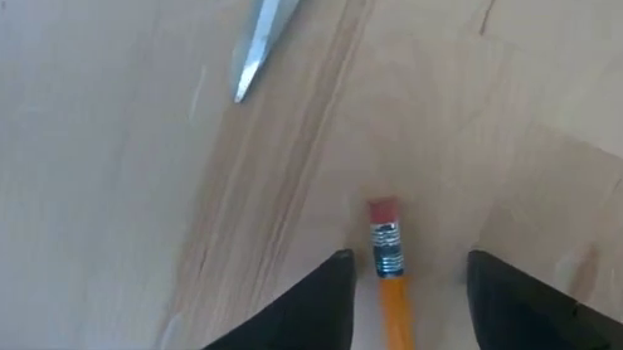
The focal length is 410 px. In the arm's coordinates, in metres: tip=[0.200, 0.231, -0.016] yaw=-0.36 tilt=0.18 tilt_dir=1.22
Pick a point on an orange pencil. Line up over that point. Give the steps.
Orange pencil: pixel (395, 304)
Where the gripper would land: (410, 274)
Error right in the picture ~ -0.004 m
Error up in the picture ~ -0.006 m
Picture right, in the arm's axes = (cos(yaw), sin(yaw)) = (cos(-0.36), sin(-0.36)) = (0.936, -0.352)
Picture up, in the arm's axes = (-sin(yaw), cos(yaw)) = (0.352, 0.936)
Move = error right * picture right + error up * picture up = -0.004 * (0.936, -0.352) + (-0.006) * (0.352, 0.936) = (-0.006, -0.004) m
Target = tip + move = (0.200, 0.231) + (-0.006, -0.004) = (0.194, 0.227) m
Distance to move = sqrt((-0.006)**2 + (-0.004)**2) = 0.007 m
Lined up before moving (within 0.02 m)? 0.007 < 0.02, so yes
